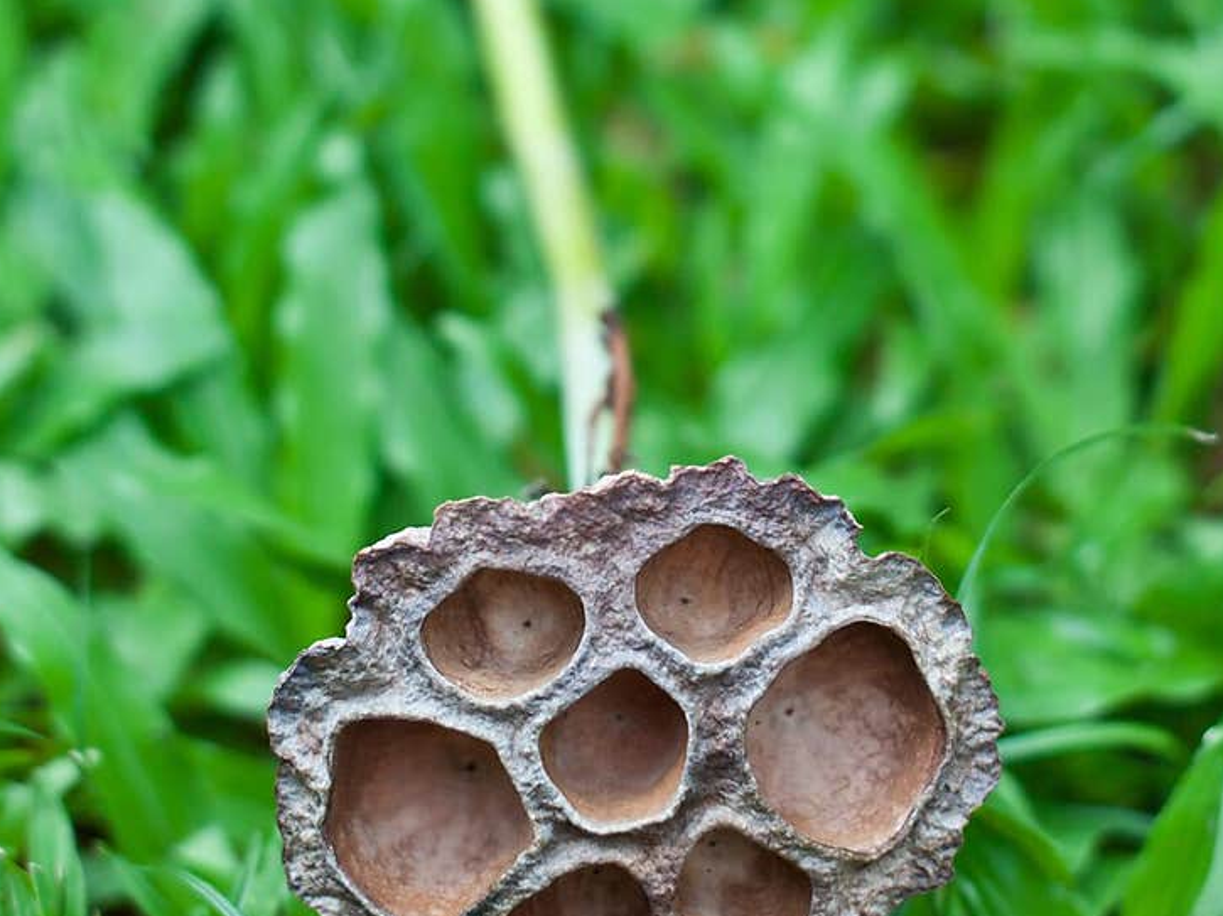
Q: Camera-to-dried lotus seed pod near [635, 753] range in cm?
A: About 29 cm
Q: At what distance from the camera does the empty seed hole near [422, 819] appear in cm?
A: About 29 cm
Q: how far is it the empty seed hole near [422, 819] to the dried lotus seed pod near [635, 753]
Answer in cm.
A: About 2 cm
Q: Which of pixel [849, 410] and pixel [483, 732] is the camera farther from?
A: Pixel [849, 410]
Q: Between pixel [746, 405] and pixel [849, 410], what's the distance in cm?
A: About 2 cm
Q: Where along the depth axis is pixel [113, 171], counting from the camera in cm?
A: About 38 cm
